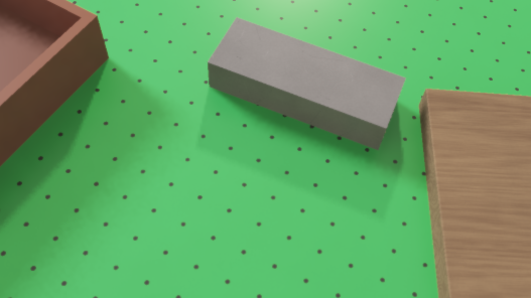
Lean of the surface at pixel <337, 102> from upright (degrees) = 90
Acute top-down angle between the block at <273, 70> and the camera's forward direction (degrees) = 70
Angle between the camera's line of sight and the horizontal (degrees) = 58
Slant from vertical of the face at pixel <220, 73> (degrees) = 0
